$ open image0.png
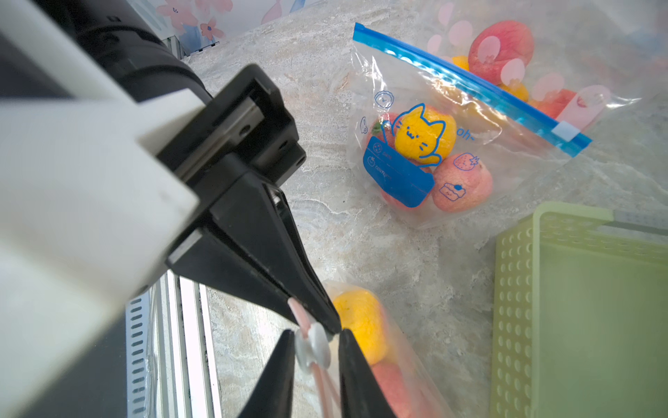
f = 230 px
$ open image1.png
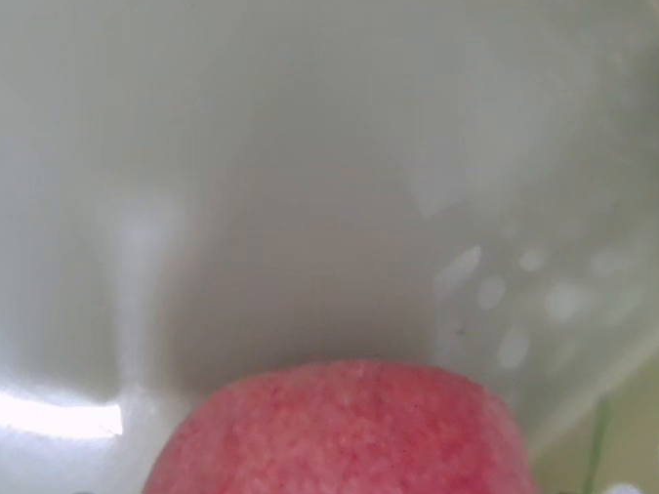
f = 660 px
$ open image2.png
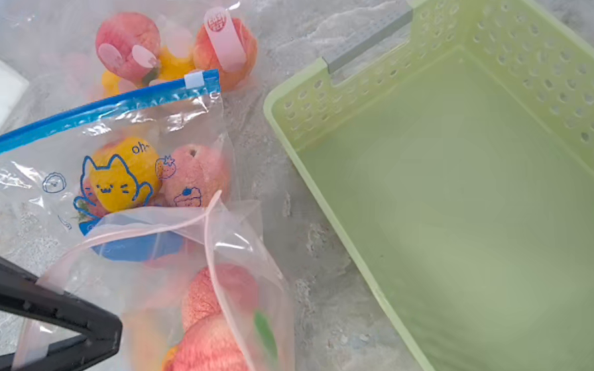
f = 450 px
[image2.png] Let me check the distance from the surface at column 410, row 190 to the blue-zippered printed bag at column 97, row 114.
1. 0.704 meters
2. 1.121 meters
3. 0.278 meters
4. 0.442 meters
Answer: 3
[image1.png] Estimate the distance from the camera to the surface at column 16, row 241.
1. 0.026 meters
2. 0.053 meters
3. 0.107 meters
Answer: 3
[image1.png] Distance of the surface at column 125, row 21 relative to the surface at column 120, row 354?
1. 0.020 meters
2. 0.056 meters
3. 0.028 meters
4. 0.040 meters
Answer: 2
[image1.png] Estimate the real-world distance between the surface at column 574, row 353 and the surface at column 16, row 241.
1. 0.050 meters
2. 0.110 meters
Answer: 2
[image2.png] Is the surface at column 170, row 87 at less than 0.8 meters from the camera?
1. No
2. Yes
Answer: 2
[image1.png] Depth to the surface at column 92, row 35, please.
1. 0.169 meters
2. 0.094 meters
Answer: 2
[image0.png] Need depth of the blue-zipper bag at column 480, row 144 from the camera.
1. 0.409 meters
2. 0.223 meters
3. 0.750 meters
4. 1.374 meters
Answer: 2
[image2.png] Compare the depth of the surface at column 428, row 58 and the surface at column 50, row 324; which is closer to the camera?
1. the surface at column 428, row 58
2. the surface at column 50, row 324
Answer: 2
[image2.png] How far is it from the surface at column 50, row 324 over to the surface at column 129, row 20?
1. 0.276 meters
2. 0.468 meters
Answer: 1
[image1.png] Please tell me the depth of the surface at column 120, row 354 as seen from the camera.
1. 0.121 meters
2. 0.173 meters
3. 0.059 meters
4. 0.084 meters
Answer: 1
